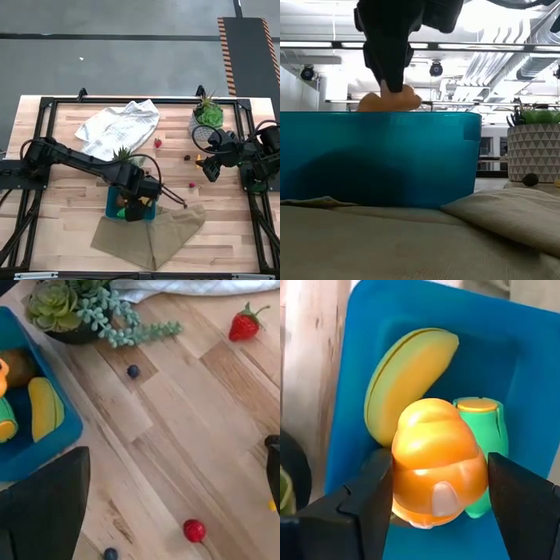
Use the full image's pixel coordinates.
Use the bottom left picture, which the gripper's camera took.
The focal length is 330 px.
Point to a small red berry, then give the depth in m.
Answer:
(194,529), 0.330 m

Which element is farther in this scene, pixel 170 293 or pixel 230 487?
pixel 170 293

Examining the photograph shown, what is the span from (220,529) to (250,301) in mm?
270

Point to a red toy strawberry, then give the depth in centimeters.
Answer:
(246, 323), 36.3 centimeters

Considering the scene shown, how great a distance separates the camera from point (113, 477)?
0.38 m

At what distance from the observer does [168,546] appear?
0.34 metres

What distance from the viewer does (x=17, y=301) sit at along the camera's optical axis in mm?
485

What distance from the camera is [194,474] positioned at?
35.8cm

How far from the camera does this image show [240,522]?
0.34 metres

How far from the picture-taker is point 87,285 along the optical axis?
1.186 ft

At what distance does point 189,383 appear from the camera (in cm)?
38.7

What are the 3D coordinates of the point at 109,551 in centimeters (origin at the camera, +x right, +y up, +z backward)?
(-3.1, -13.4, -34.8)

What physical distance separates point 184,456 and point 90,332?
182 millimetres

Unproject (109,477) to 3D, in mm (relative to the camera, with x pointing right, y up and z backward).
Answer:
(-34, -64, -380)

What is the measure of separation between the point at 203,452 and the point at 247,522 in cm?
8.2

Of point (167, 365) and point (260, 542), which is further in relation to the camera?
point (167, 365)

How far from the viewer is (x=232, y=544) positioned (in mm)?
331

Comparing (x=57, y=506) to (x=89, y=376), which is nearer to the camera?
(x=57, y=506)

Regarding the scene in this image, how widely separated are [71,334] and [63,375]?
6.2 cm
